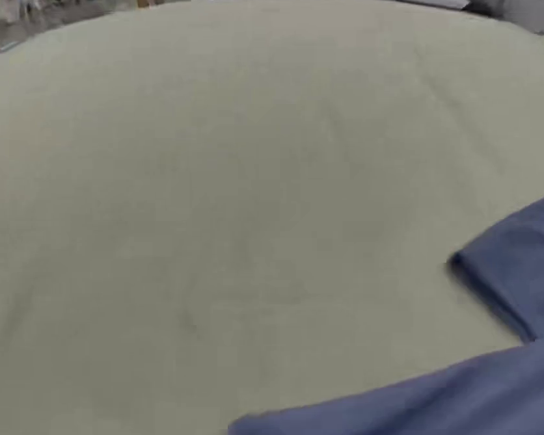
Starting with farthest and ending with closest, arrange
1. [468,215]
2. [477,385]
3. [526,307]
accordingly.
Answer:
[468,215], [526,307], [477,385]

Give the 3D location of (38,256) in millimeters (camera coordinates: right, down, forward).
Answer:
(-126, 15, 174)

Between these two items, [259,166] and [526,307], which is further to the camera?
[259,166]

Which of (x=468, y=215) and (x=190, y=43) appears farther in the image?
(x=190, y=43)

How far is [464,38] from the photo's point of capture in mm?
505

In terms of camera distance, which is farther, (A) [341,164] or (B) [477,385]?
(A) [341,164]

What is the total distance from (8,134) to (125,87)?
126mm

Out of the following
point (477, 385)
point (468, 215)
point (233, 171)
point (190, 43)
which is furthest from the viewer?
point (190, 43)

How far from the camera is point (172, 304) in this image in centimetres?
14.7

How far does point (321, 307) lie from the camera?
0.144 metres

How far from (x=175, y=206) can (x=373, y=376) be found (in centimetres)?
13.1

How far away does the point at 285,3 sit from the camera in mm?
646

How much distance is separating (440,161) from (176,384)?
20.2 centimetres

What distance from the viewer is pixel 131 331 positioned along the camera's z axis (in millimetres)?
137

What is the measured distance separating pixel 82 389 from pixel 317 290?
0.103m

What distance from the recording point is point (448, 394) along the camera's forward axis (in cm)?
10.1

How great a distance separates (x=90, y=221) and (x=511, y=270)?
220 millimetres

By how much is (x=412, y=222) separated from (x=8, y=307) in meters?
0.207

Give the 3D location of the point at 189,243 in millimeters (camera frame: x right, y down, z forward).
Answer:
(-39, 12, 173)

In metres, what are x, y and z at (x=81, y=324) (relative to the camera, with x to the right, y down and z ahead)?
(-0.082, 0.043, 0.140)

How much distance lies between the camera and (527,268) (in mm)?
155

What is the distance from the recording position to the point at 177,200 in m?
0.198

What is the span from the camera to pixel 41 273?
0.164 meters
